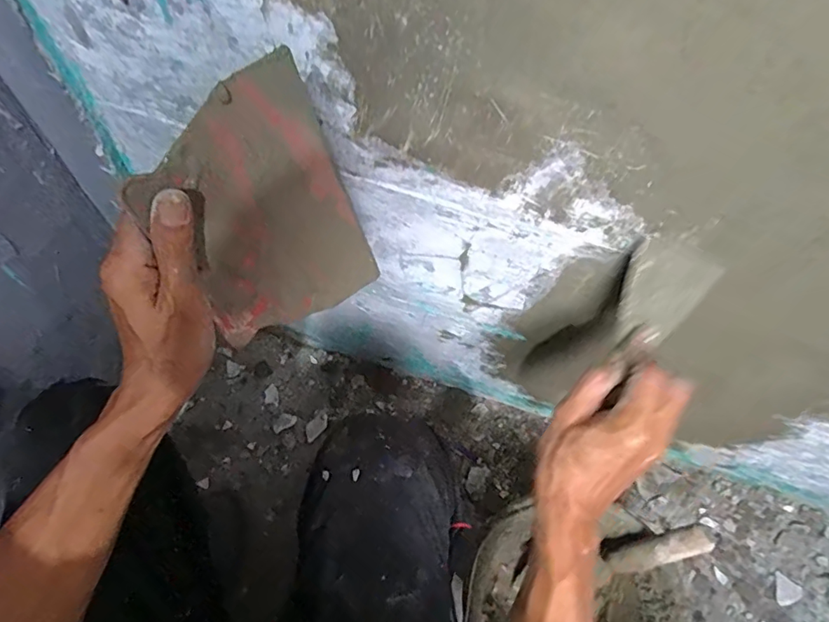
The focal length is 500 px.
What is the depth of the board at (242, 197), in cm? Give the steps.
Edge pixels: (217, 83), (314, 314)
Actual size ≈ 17.1 cm
Size in the image = sqrt((314 - 217)^2 + (314 - 83)^2) = 251 px
Depth = focal length * actual size / size in the image = 500 * 17.1 / 251 = 34.1 cm
